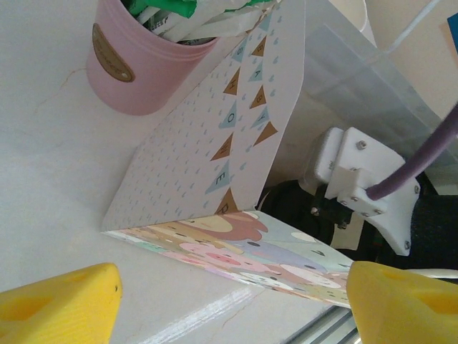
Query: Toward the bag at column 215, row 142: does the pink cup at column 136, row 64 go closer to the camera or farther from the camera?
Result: Closer.
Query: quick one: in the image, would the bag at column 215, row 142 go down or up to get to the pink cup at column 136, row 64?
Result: Up.
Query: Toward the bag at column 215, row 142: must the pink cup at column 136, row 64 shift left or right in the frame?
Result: Right.
